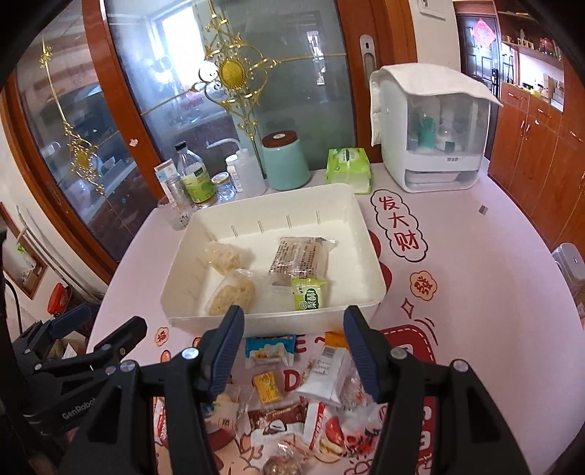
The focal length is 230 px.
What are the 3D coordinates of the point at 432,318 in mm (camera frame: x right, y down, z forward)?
(209, 100, 278)

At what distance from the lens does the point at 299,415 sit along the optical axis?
0.221 m

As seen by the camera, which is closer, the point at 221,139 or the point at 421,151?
the point at 421,151

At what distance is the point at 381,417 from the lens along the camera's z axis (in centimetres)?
16.3

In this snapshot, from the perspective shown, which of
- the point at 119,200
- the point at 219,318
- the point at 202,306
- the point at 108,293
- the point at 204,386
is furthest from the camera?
the point at 119,200

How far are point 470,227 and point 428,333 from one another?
27.1 cm

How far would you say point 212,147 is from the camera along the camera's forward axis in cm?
57.2

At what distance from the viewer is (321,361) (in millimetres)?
236

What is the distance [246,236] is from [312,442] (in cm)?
39.7

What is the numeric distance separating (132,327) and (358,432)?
0.222 m

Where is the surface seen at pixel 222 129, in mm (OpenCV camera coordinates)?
(-199, -342, 536)

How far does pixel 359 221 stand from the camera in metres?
0.342

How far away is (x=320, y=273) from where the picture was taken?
13.22 inches

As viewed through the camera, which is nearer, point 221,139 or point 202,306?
point 202,306

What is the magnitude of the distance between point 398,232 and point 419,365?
1.241ft

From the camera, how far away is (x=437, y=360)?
0.235 m

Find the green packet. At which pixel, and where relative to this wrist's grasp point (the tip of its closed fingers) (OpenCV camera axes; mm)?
(309,294), offset (22, 24, 180)

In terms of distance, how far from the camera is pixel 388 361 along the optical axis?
72mm
